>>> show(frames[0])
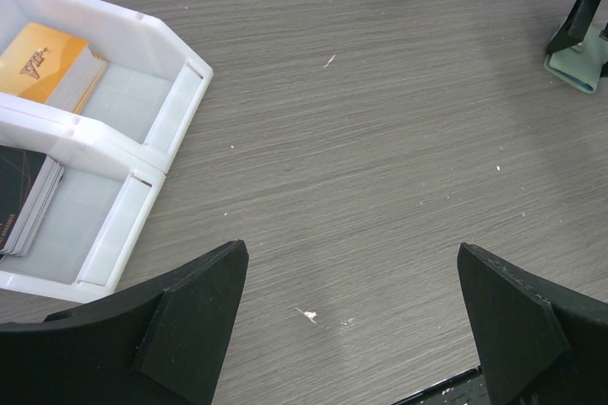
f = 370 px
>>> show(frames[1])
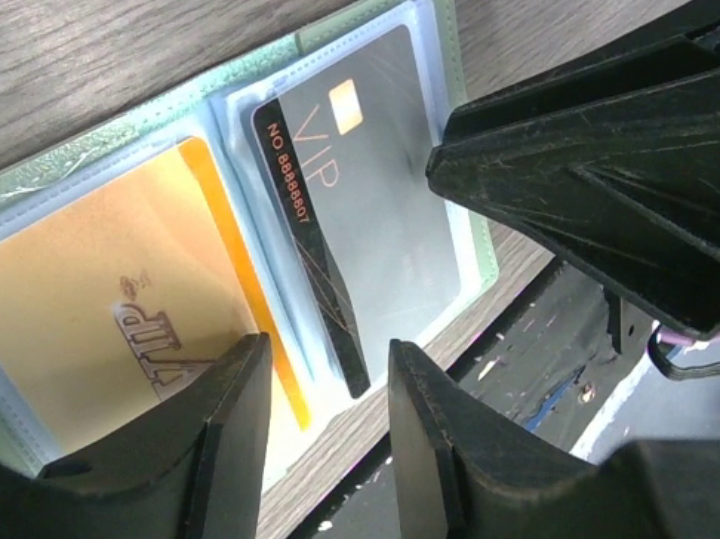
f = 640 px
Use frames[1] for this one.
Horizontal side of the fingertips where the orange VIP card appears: left
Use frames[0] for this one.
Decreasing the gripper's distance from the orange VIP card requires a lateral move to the left.
